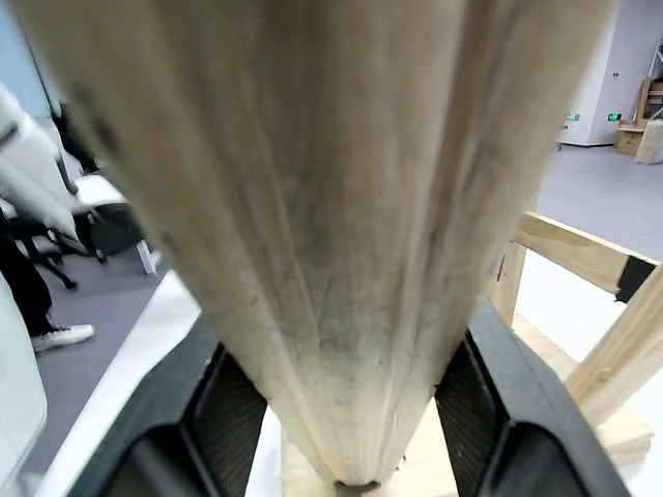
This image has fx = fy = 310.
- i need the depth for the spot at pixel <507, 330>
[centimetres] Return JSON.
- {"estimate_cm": 6}
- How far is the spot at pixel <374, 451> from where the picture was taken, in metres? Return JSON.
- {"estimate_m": 0.09}
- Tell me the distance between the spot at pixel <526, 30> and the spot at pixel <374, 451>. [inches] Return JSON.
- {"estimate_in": 4}
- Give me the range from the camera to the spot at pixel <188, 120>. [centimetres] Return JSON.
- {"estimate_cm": 3}
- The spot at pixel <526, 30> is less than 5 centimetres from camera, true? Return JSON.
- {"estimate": true}
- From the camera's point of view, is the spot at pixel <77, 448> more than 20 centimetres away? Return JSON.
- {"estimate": true}
